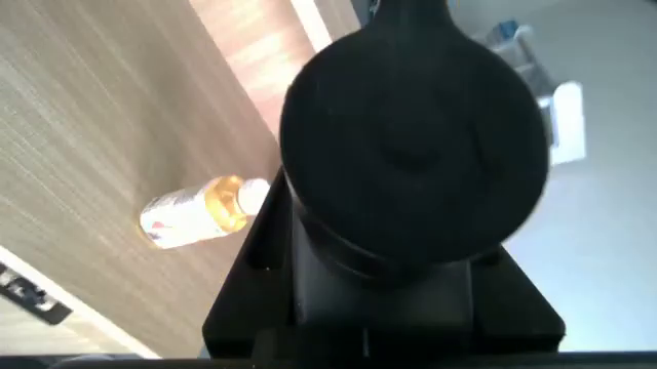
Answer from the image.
The depth of the point at <492, 317> is 2.9 inches.
